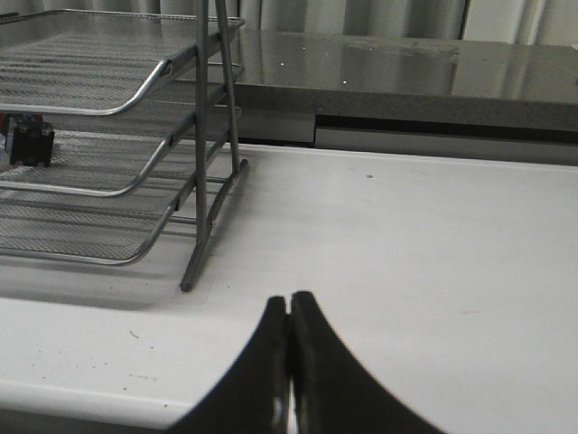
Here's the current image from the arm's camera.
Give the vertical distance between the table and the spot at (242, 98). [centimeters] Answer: 7
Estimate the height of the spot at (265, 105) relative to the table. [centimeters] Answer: 6
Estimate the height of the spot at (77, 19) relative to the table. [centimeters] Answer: 17
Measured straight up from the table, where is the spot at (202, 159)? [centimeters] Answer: 9
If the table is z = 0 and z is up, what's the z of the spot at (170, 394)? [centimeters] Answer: 0
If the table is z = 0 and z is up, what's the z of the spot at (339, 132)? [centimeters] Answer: 3
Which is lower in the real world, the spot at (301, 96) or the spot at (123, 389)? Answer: spot at (123, 389)
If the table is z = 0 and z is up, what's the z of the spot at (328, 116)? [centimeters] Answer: 5
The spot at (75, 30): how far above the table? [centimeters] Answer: 16
